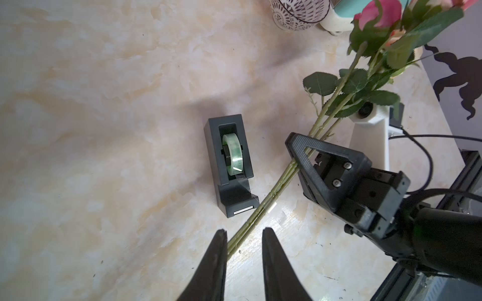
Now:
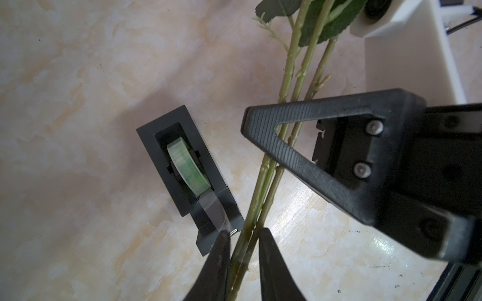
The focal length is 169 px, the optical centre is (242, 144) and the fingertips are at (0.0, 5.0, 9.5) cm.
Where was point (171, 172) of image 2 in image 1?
[222, 154]
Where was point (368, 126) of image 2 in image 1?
[345, 164]
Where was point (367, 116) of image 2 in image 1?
[346, 159]
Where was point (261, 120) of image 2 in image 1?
[299, 140]
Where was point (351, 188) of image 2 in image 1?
[330, 189]
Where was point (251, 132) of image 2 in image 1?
[293, 144]
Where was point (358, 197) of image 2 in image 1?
[331, 194]
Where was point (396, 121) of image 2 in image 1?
[357, 166]
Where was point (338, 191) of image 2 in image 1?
[323, 188]
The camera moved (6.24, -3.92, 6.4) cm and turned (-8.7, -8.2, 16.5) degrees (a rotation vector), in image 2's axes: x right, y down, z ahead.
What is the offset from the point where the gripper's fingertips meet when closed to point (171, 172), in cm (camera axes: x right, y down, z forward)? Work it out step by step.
In image 1: (222, 154)
Lens distortion: small
Without the rotation = (222, 154) rotated by (8.7, 8.2, -16.5) degrees = (246, 130)
Parallax in x = 246 − 171 = 75 px
Pixels from centre = 246 − 242 = 4 px
Depth = (focal length × move right − pixels from centre × move ahead) ÷ parallax = (169 × 6.24 − 4 × 6.4) ÷ 75 = (1054.56 − 25.6) ÷ 75 = 1028.96 ÷ 75 = 13.7 cm
Right of the camera ≈ -5.7 cm
Down from the camera ≈ 2.1 cm
From the fingertips = (right, down, depth) − fingertips = (-5.7, 2.1, 13.7) − (0.0, 5.0, 9.5) = (-5.7, -2.9, 4.2) cm
Between the fingers? no
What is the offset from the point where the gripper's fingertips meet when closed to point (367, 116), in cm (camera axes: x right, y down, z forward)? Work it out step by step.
In image 1: (346, 159)
Lens distortion: small, but non-square pixels can throw off triangulation
Estimated depth ≈ 8.6 cm
Right of the camera = (x − centre x) × depth ÷ focal length = (367 − 242) × 8.6 ÷ 169 = 6.4 cm
Down from the camera = (y − centre y) × depth ÷ focal length = (116 − 144) × 8.6 ÷ 169 = -1.4 cm
From the fingertips = (right, down, depth) − fingertips = (6.4, -1.4, 8.6) − (0.0, 5.0, 9.5) = (6.4, -6.4, -0.9) cm
Between the fingers? no
